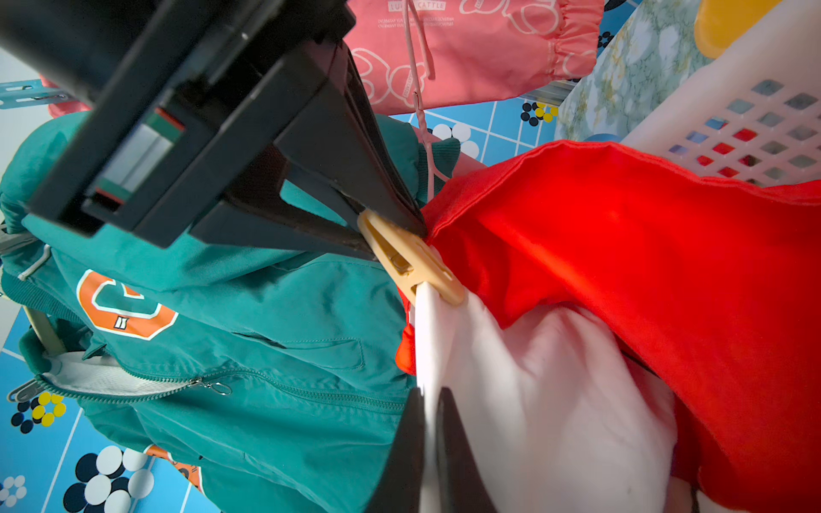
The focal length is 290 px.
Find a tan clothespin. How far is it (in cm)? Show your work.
Position in the image: (413, 262)
Opposite edges: (389, 275), (428, 245)
Apparent size = √((428 - 389)² + (275 - 245)²) = 49 px
Actual size ≈ 1.9 cm
Distance from the camera = focal length × actual size / apparent size = 290 × 1.9 / 49 = 11.2 cm
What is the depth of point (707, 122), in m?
0.160
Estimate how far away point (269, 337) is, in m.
0.225
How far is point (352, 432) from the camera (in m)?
0.301
